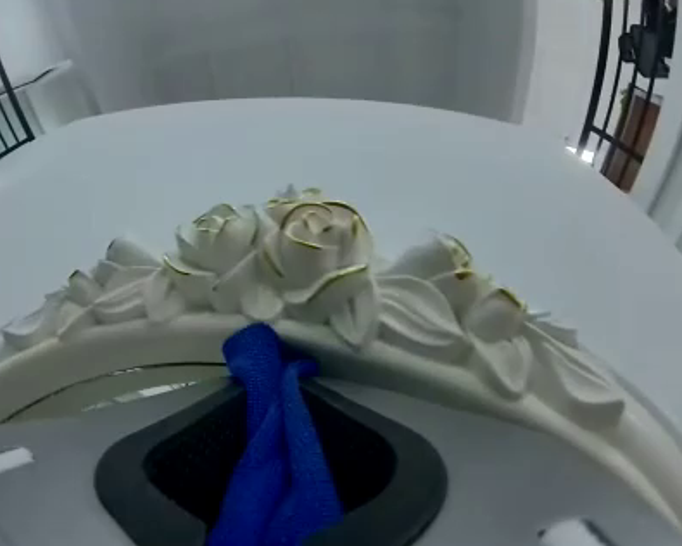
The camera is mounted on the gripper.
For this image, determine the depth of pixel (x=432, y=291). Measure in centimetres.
10.5 centimetres
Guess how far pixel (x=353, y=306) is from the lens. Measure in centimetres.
10.7 centimetres
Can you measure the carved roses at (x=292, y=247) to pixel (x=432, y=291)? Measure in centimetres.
6.0 centimetres
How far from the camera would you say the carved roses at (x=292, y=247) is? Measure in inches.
4.4 inches
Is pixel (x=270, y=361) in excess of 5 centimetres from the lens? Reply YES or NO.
YES
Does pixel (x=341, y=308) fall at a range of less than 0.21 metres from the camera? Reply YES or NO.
YES
